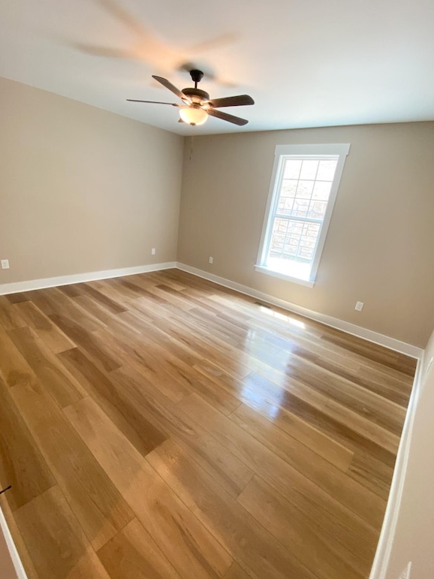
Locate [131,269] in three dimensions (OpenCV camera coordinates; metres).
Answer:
(-1.58, -0.38, 4.46)

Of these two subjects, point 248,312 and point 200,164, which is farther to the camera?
point 200,164

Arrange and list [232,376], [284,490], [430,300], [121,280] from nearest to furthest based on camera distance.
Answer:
[284,490] < [232,376] < [430,300] < [121,280]

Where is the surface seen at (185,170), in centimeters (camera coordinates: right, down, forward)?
(-59, -225, 458)

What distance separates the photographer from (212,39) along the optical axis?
1.62 metres

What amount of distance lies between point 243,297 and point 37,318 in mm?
2765

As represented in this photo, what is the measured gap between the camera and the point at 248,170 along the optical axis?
3.81m

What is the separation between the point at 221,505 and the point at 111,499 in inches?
21.2

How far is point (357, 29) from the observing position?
138cm

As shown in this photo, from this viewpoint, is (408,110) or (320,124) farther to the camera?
(320,124)

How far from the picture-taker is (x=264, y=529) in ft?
3.87

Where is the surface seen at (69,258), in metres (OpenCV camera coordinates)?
(-2.21, -0.47, 3.62)

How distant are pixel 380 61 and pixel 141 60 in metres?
1.77

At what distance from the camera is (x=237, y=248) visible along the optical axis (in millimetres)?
4180

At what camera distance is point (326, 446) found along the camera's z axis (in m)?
1.64

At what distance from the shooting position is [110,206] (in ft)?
12.6

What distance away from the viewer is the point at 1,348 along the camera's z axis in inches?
83.5

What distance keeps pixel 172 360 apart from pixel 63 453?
40.6 inches

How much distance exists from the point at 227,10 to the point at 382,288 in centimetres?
296

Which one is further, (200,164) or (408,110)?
(200,164)

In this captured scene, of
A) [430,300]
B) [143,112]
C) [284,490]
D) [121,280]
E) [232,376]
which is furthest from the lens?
[121,280]

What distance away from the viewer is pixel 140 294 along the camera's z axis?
3623 mm

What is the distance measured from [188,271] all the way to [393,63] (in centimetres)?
396
